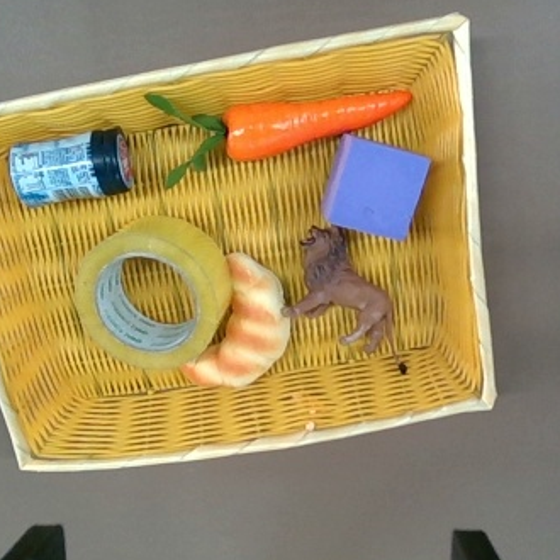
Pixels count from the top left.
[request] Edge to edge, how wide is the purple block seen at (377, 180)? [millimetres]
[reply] 64 millimetres
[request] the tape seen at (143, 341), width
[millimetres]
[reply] 110 millimetres
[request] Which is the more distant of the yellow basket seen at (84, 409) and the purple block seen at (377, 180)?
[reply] the yellow basket
